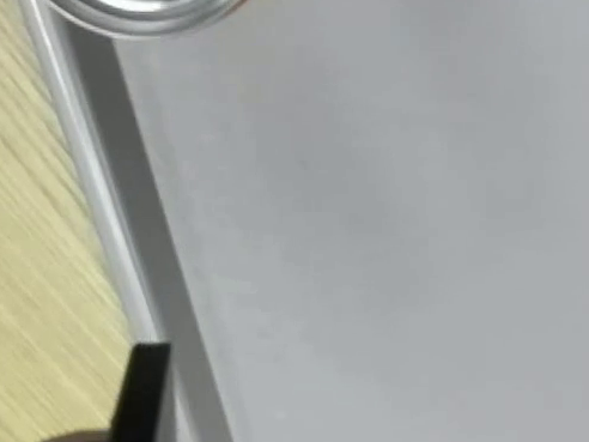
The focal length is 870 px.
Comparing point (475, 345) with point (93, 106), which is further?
point (475, 345)

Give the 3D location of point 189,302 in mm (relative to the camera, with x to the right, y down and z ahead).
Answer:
(-39, 30, 317)

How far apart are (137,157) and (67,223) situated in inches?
1.57

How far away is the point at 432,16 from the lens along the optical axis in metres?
0.27

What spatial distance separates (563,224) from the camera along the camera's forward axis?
0.30 metres

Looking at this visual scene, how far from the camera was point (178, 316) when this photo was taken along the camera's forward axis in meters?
0.32

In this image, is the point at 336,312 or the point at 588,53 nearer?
the point at 588,53

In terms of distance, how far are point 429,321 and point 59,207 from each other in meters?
0.14

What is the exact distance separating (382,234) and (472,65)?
6.4 cm

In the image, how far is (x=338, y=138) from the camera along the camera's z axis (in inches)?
11.43

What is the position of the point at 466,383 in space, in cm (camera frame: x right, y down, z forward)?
(6.5, 6.2, 33.3)

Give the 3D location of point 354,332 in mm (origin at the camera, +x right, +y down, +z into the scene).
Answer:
(22, 41, 323)

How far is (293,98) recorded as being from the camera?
28.5cm

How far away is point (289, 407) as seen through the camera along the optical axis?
34.0cm

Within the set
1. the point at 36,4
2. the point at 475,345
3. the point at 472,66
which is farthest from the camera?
the point at 475,345

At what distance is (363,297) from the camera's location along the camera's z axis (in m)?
0.32

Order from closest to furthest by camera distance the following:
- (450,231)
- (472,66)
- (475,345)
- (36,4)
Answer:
(36,4) < (472,66) < (450,231) < (475,345)

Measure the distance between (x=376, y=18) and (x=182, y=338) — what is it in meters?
0.13

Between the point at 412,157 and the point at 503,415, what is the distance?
0.11 m

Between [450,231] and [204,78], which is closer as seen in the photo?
[204,78]

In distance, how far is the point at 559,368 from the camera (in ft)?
1.08

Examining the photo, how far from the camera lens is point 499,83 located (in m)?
0.28

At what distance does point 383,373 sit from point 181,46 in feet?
0.47
